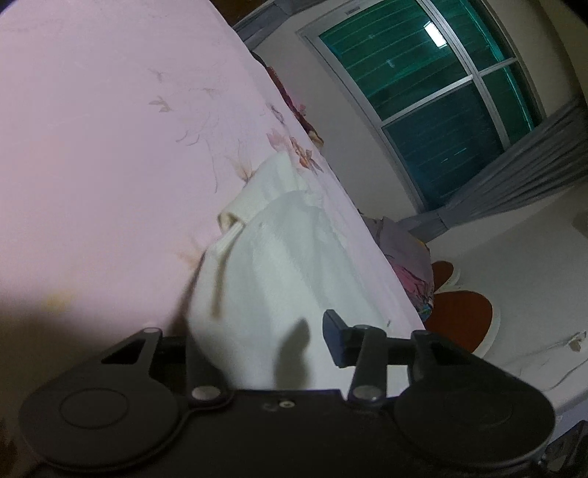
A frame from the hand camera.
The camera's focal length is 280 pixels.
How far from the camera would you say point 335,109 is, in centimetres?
161.2 cm.
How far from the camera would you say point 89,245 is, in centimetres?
8.6 cm.
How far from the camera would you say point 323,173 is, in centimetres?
42.0 cm.
